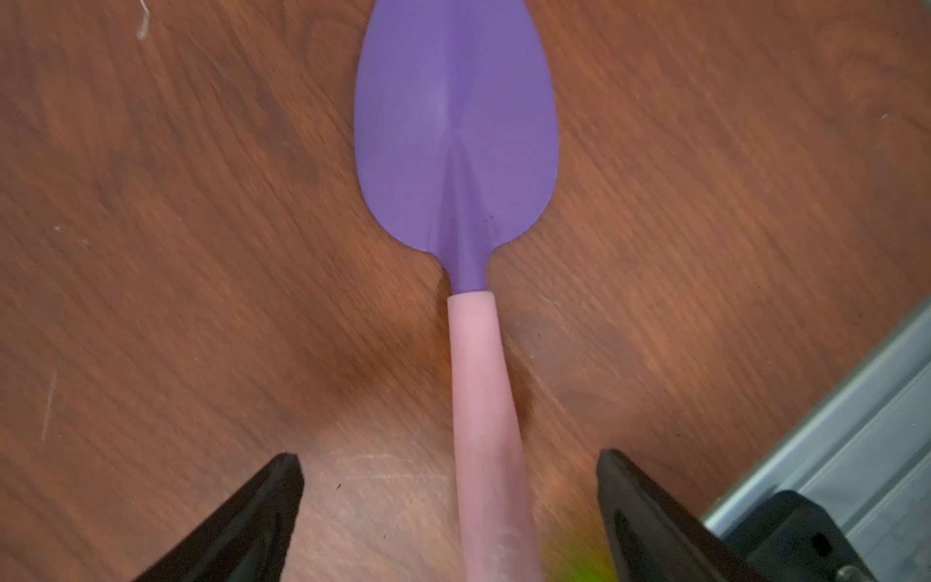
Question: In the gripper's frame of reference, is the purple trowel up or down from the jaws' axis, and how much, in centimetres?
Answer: up by 7.9 centimetres

